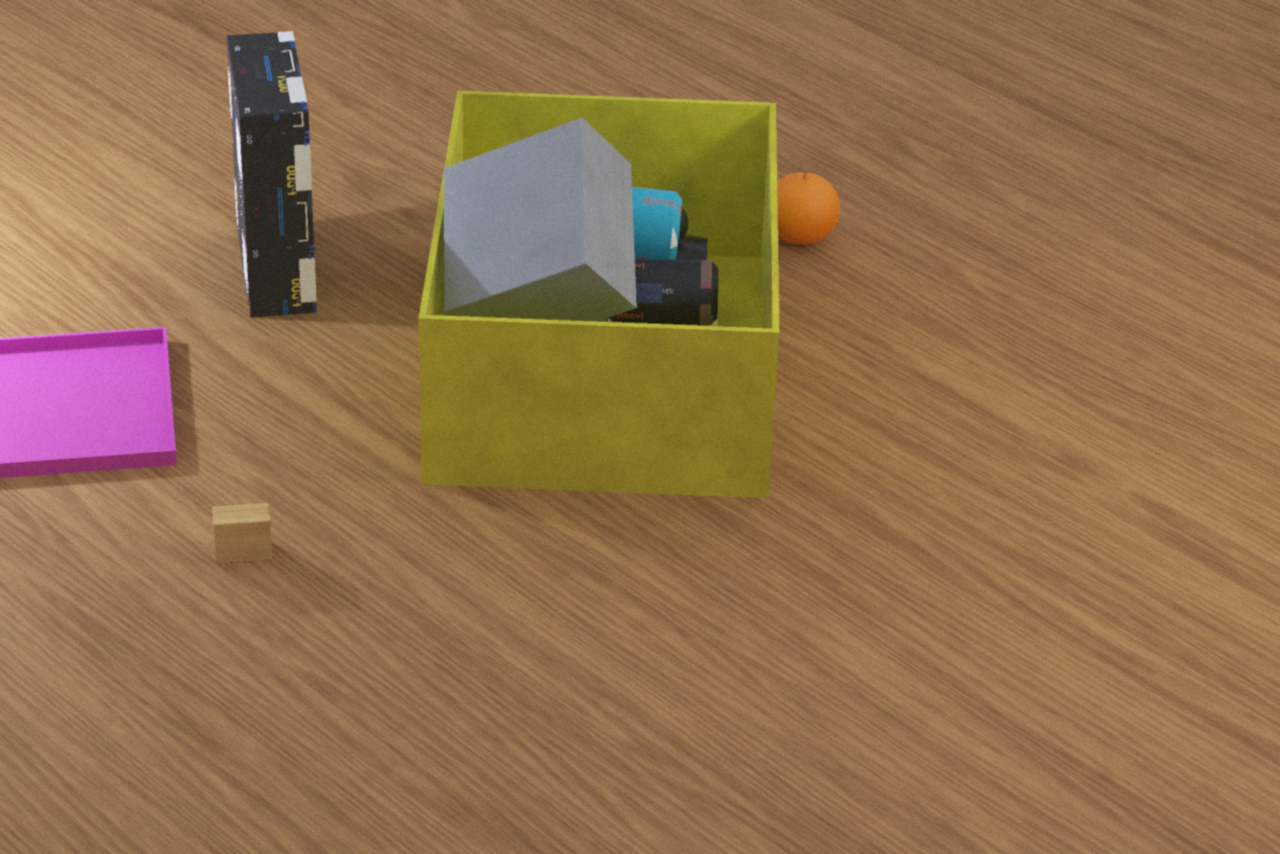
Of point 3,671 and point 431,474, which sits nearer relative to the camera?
point 3,671

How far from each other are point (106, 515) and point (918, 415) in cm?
72.5

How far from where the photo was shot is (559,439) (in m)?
2.552

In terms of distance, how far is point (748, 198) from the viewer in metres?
2.867

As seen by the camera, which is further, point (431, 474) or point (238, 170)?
point (238, 170)

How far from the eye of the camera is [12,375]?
106.27 inches

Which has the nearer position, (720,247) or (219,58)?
(720,247)

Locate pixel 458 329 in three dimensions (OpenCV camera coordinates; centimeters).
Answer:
(-15.1, -8.1, 249.2)

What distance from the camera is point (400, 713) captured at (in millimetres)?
2331

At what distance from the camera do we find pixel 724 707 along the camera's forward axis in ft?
7.701

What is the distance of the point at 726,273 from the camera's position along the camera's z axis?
2878mm

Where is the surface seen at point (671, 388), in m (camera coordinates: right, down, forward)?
(0.027, -0.032, 2.519)

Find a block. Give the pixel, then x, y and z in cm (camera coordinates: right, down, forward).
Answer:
(242, 533), at (-32.8, 8.8, 246.8)

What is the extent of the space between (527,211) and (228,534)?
37.7 centimetres

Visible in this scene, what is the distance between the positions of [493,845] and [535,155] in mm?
658

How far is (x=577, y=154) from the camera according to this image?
2555 mm

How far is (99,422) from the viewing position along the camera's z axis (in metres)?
2.642

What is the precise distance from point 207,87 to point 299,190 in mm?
483
